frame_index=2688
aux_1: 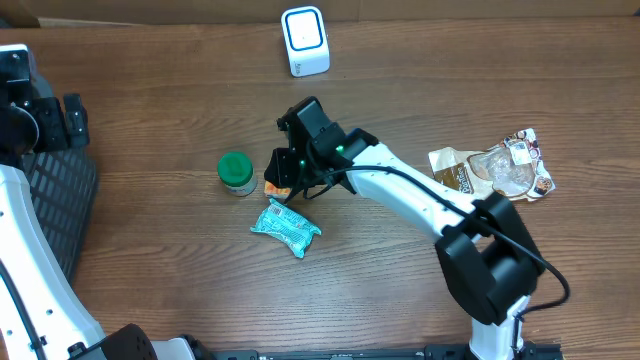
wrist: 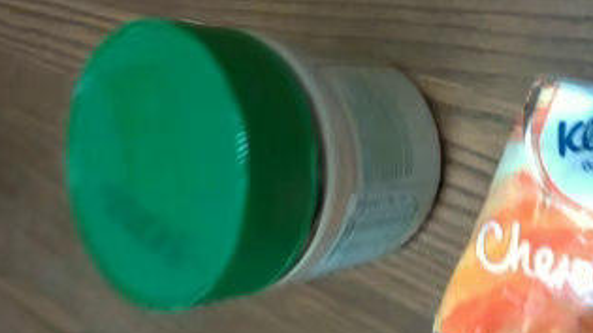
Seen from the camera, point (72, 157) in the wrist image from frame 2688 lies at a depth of 16.3 cm.
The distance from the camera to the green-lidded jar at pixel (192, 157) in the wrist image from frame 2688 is 13.3 cm.
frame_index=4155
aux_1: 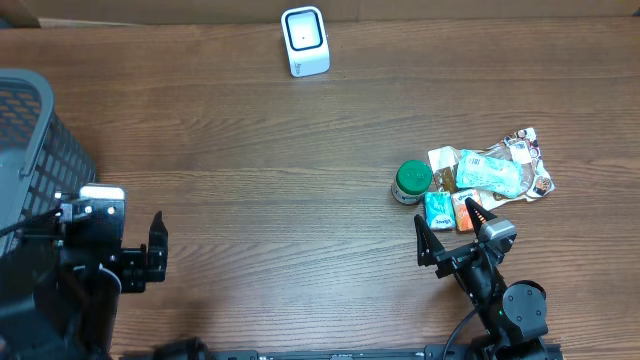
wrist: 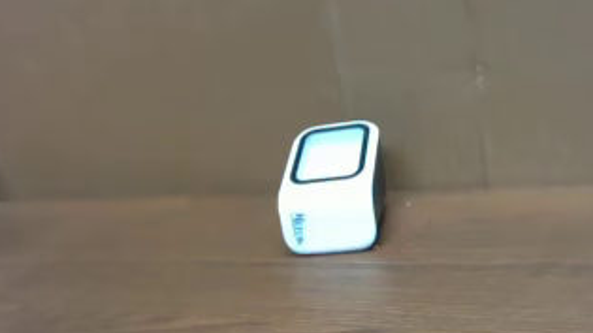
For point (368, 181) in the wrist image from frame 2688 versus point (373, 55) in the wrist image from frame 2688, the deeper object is point (373, 55) in the wrist image from frame 2688.
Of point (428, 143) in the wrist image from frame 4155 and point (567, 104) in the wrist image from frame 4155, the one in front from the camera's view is point (567, 104) in the wrist image from frame 4155.
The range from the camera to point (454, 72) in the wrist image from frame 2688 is 18.3 cm.
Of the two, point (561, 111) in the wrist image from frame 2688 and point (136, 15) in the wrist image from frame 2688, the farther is point (136, 15) in the wrist image from frame 2688.
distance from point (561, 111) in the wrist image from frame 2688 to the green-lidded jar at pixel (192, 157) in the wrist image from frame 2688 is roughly 8.3 cm
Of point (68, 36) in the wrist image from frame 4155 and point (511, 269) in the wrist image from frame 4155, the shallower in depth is point (511, 269) in the wrist image from frame 4155.
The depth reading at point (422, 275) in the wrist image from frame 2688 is 19.2 cm.
